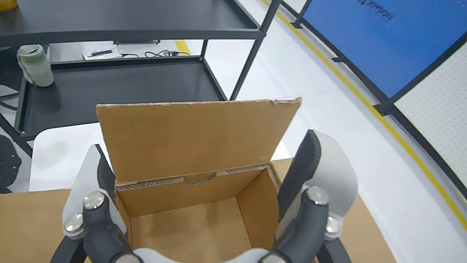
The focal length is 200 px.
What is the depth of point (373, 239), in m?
0.263
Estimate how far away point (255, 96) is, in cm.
153.7
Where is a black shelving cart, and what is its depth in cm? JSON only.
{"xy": [117, 1], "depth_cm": 52.7}
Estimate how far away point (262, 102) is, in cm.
22.7
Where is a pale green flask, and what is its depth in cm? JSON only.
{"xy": [35, 64], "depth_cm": 65.8}
